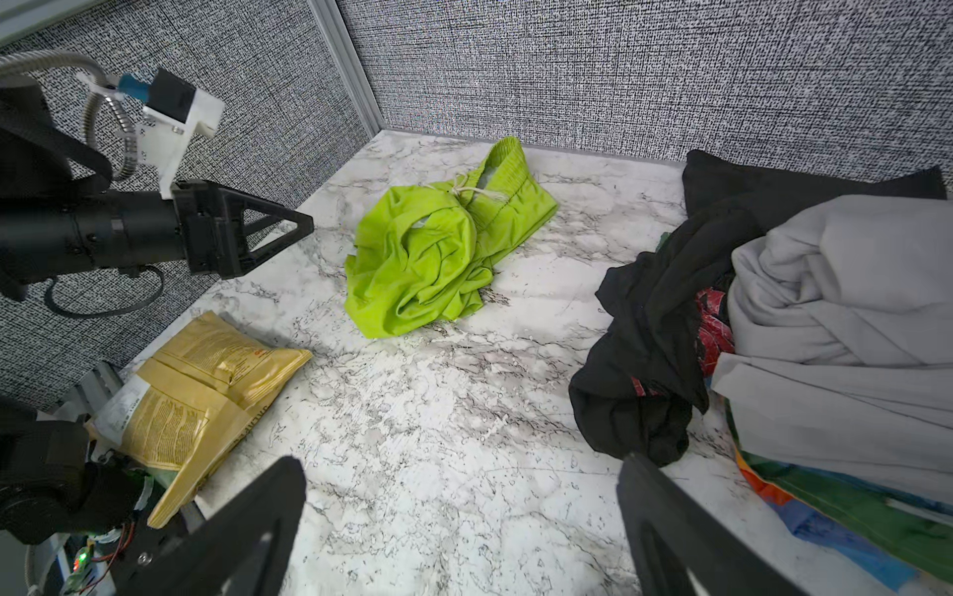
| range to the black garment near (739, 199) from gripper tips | 404 mm. |
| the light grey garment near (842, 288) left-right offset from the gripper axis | Right 247 mm. |
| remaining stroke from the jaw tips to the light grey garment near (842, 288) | 127 mm. |
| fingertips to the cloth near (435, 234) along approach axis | 349 mm. |
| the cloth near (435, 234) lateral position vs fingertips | Left 32 mm. |
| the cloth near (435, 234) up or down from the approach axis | Down. |
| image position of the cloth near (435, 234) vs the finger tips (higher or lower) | Higher. |
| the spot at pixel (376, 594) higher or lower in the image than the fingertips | Lower. |
